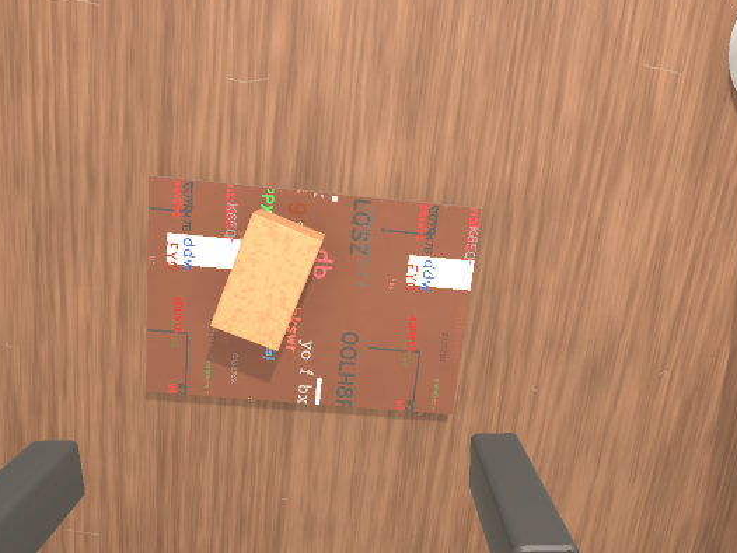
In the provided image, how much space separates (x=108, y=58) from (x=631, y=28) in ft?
0.994

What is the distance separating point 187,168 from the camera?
31.5 centimetres

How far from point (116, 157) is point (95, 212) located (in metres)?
0.036

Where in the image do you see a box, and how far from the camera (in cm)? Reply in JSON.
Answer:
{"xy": [266, 279], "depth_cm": 29.0}

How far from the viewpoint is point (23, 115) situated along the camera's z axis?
30.5cm

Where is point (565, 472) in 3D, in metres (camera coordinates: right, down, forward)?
(0.137, 0.137, 0.366)

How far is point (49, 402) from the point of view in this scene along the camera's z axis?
1.126ft

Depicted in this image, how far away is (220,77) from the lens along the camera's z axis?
0.999ft

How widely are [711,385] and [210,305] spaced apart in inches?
13.21

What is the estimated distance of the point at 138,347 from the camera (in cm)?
33.7

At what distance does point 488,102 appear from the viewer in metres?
0.312

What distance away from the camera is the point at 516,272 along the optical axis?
0.335 meters

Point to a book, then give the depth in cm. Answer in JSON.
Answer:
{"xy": [346, 314], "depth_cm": 32.8}

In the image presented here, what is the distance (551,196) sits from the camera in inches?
12.80

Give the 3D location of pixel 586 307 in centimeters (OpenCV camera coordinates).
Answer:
(14.2, 2.0, 34.1)
